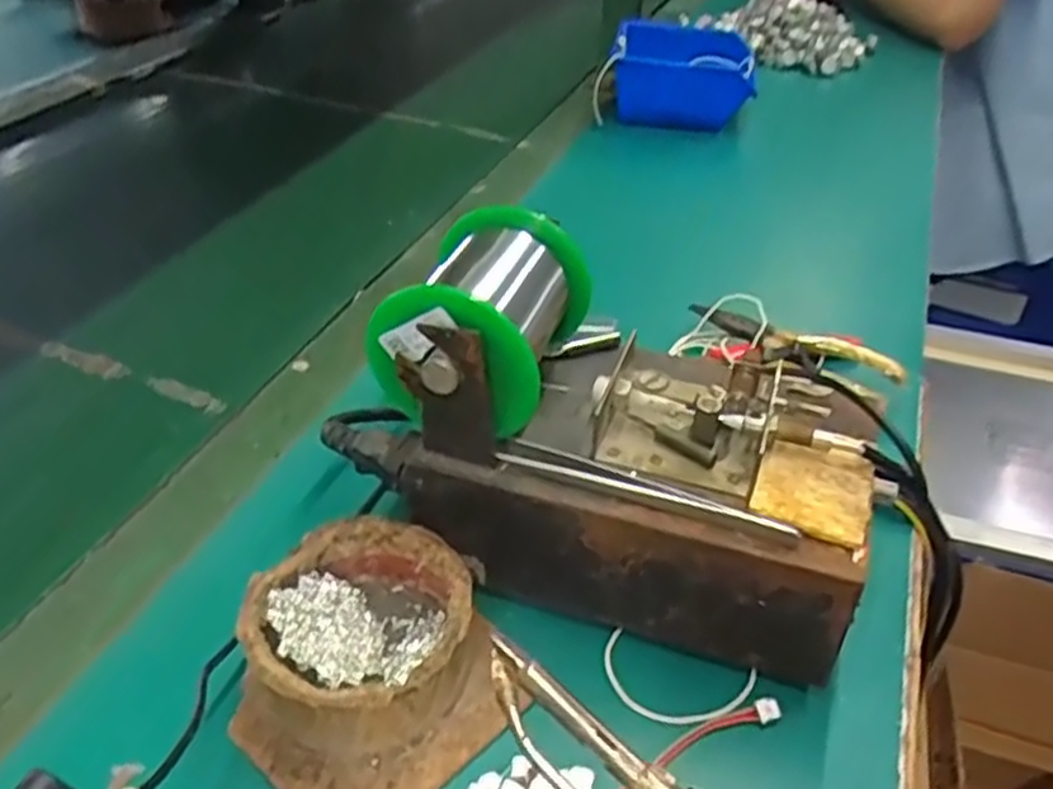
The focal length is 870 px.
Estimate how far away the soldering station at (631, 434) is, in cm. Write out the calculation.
Edge pixels: (364, 339), (961, 585)
True size ≈ 27.8 cm
Size in pixels = √((961 − 364)² + (585 − 339)²) = 646 px
Depth = focal length × true size / size in pixels = 870 × 27.8 / 646 = 37.4 cm
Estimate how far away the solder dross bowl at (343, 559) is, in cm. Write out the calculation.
Edge pixels: (238, 616), (473, 614)
True size ≈ 9.1 cm
Size in pixels = √((473 − 238)² + (616 − 614)²) = 235 px
Depth = focal length × true size / size in pixels = 870 × 9.1 / 235 = 33.7 cm
